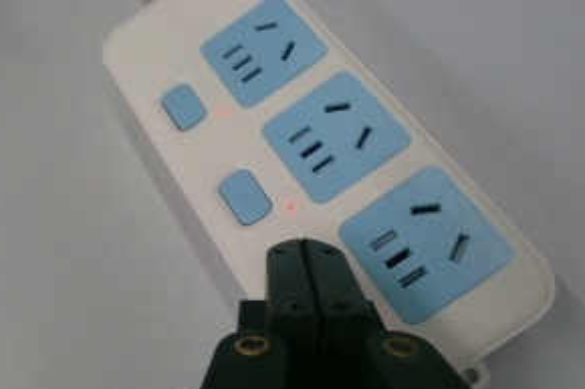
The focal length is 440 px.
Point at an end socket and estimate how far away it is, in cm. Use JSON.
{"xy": [422, 242], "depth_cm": 11.9}
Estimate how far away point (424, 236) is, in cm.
11.9
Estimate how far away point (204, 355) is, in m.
0.155
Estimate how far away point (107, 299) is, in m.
0.170
